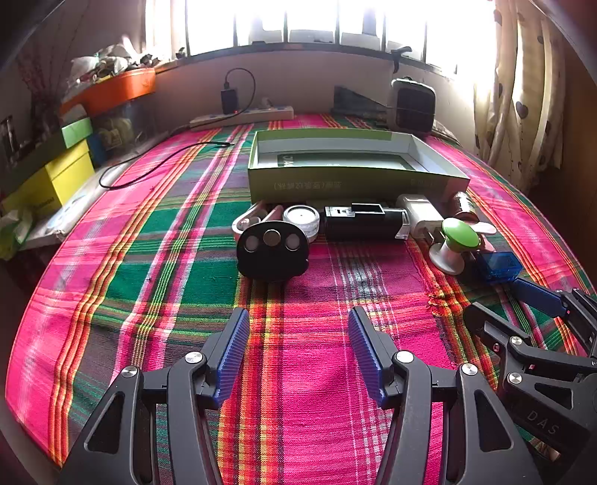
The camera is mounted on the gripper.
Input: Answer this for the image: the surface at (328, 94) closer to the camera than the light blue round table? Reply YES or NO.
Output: Not in view.
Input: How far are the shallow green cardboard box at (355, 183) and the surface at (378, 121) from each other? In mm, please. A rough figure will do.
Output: 452 mm.
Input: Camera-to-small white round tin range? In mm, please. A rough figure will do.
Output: 163 mm.
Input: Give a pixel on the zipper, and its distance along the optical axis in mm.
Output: Not visible.
